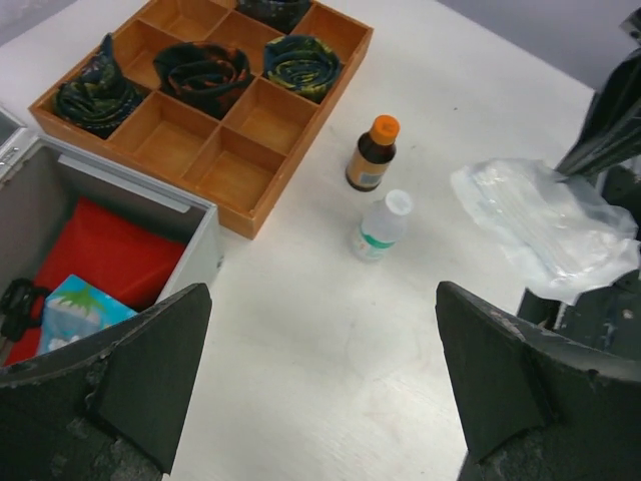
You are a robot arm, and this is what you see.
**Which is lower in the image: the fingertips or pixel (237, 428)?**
pixel (237, 428)

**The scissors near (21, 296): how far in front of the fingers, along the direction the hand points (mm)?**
~94 millimeters

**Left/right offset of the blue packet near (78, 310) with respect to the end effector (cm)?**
left: 18.5 centimeters

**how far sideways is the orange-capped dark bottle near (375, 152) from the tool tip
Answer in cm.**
right: 5.6 centimeters

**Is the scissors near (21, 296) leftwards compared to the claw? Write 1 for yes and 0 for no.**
1

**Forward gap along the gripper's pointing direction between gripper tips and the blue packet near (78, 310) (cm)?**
~6.7 centimeters

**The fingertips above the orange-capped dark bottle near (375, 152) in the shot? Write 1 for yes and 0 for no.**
0

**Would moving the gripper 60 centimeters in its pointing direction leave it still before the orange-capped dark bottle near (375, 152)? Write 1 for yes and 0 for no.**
0

